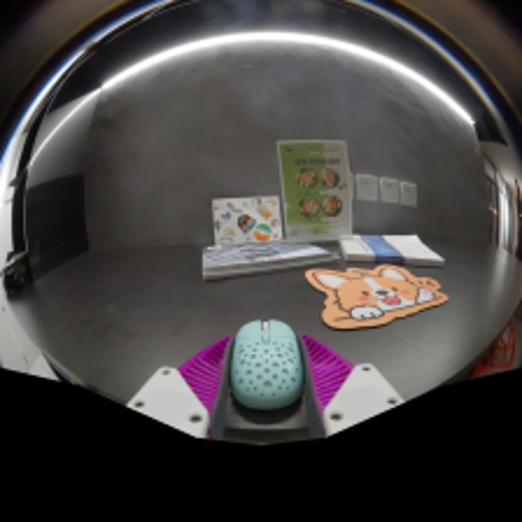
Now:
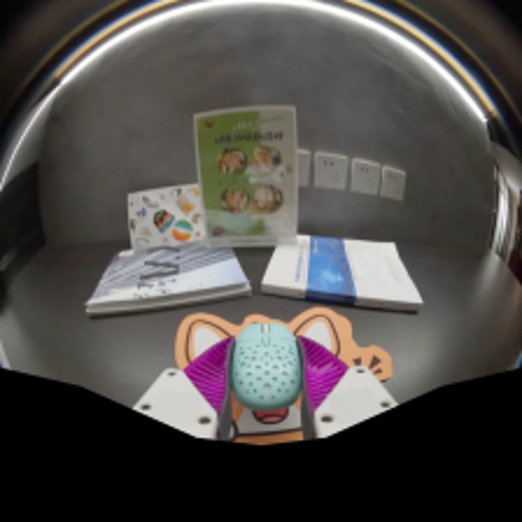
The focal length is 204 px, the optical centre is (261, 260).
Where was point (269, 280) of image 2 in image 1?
[350, 251]
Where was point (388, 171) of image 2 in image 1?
[404, 185]
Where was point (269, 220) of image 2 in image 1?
[333, 221]
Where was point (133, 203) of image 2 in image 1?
[218, 208]
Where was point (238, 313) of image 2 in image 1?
[339, 269]
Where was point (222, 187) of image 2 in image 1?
[300, 197]
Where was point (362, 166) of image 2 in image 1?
[387, 182]
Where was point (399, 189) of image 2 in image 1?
[413, 198]
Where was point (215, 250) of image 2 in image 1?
[296, 243]
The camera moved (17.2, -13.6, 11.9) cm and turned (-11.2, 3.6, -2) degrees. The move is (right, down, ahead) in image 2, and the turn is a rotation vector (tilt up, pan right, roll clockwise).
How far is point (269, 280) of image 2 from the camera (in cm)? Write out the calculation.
Match in image 1: (350, 251)
Lens distortion: too large to triangulate
Depth by eye ≈ 33.7 cm
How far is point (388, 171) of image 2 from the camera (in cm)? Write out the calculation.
Match in image 1: (404, 185)
Lens distortion: too large to triangulate
Depth by eye ≈ 44.8 cm
